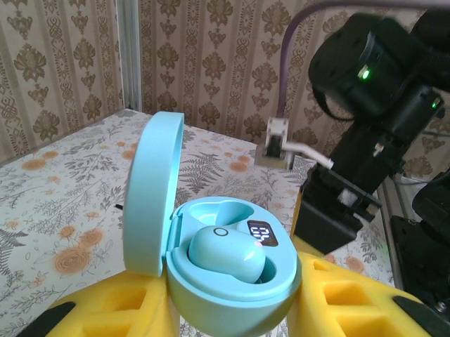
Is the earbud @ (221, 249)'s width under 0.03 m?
yes
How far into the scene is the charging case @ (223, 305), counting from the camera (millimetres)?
about 62 mm
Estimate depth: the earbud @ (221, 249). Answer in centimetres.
about 7.0 cm
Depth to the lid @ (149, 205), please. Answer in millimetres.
about 58 mm
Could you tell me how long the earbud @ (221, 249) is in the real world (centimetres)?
about 2.0 cm
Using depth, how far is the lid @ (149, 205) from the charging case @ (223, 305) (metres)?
about 0.029 m
